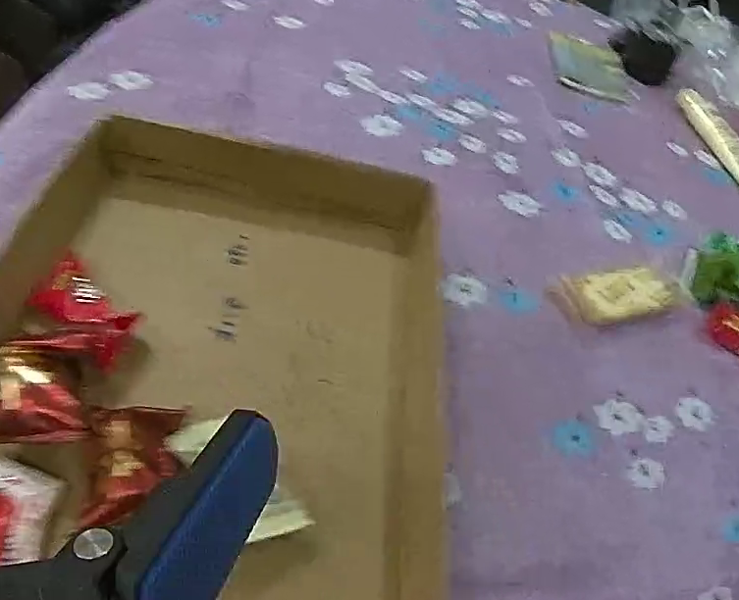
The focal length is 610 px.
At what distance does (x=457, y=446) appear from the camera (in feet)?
0.880

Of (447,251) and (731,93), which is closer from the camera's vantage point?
(447,251)

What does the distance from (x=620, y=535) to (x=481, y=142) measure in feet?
0.956

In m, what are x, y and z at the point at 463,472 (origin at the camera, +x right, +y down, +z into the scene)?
(0.039, 0.077, 0.260)

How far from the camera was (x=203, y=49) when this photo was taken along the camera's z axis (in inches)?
17.33

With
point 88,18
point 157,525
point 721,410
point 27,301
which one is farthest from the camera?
point 88,18

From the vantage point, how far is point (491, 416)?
0.281 meters

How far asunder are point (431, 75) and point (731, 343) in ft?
1.065

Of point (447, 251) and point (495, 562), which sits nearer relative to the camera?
point (495, 562)

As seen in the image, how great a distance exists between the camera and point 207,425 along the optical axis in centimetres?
23.4

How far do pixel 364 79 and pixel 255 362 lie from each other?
277 mm

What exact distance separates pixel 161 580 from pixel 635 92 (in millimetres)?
617

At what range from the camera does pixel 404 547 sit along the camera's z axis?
224mm

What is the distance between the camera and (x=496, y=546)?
0.779ft

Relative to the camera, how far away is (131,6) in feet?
4.010

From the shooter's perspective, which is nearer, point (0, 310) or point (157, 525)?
point (157, 525)

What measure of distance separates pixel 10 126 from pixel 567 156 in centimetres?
40.9

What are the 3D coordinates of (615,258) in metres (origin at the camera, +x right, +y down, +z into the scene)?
(0.160, -0.026, 0.370)

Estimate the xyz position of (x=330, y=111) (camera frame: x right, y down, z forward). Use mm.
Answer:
(-31, -133, 416)

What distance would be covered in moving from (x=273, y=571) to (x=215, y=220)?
0.190 m

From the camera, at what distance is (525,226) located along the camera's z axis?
0.375m

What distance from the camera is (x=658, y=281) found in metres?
0.350

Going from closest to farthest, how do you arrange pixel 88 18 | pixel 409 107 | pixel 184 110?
pixel 184 110, pixel 409 107, pixel 88 18
